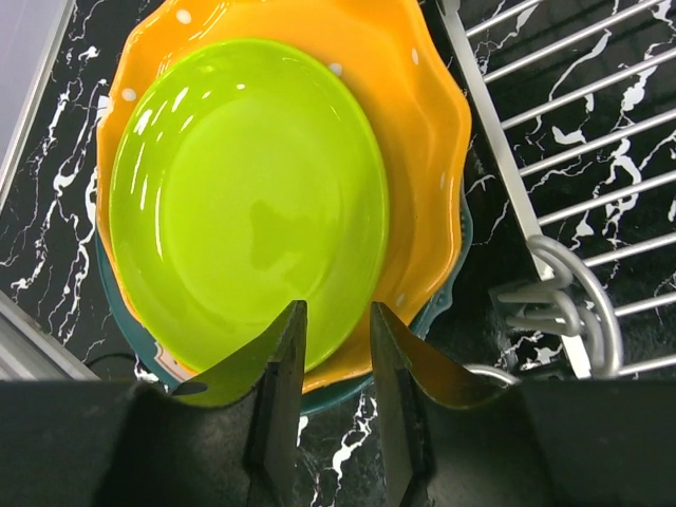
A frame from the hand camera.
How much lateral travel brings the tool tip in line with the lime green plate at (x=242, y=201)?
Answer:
My estimate is 1.8 inches left.
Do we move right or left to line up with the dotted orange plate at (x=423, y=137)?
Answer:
Should be right.
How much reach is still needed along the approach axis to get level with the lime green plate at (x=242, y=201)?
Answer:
Close to 2.5 inches.
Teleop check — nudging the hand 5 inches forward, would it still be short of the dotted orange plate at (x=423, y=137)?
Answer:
No.
